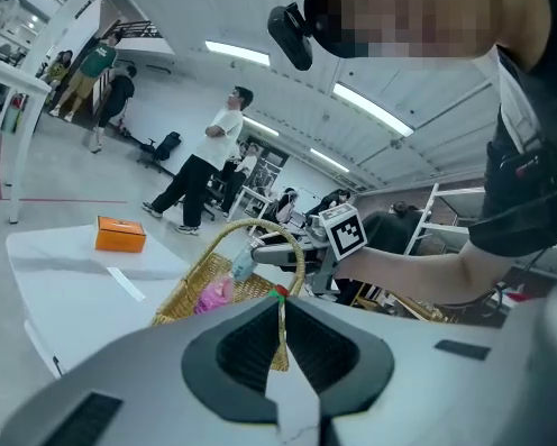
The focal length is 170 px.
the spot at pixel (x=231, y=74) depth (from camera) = 117.1 in
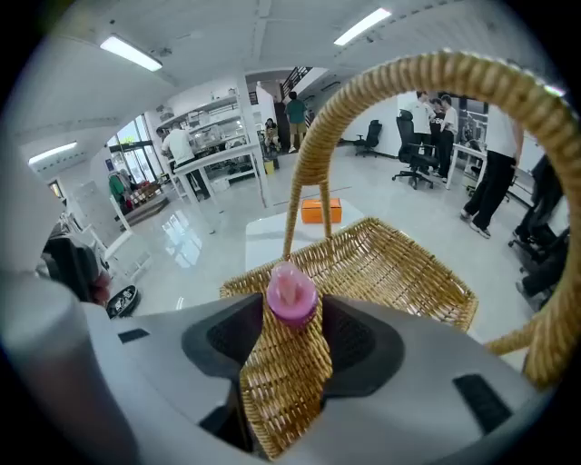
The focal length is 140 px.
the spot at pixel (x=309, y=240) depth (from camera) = 18.9 in
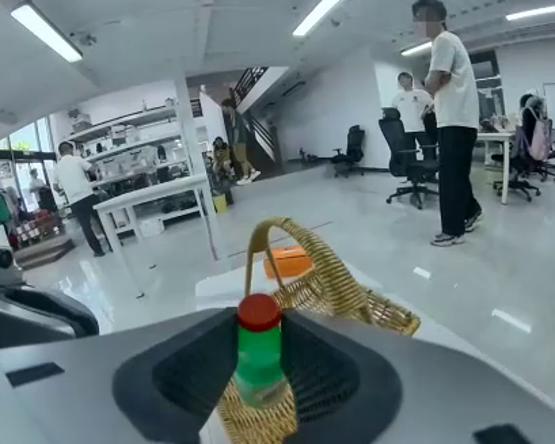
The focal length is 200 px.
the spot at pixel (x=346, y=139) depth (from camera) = 182.5 in
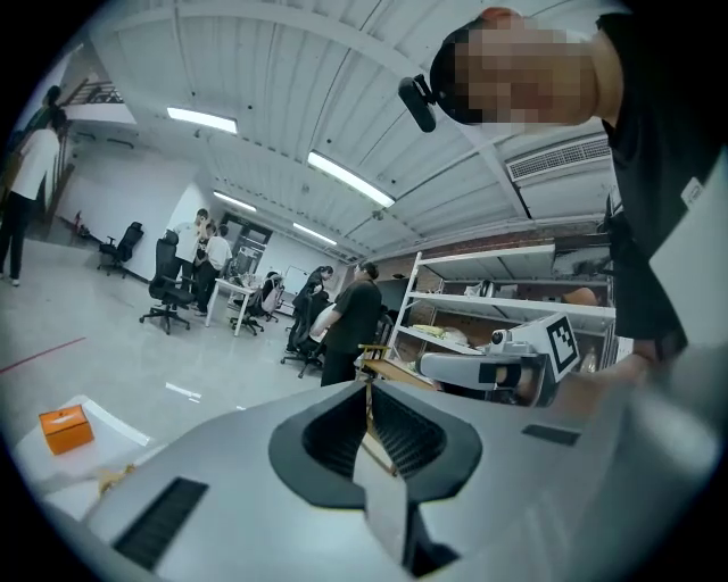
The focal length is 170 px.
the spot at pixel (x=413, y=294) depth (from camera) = 76.6 in
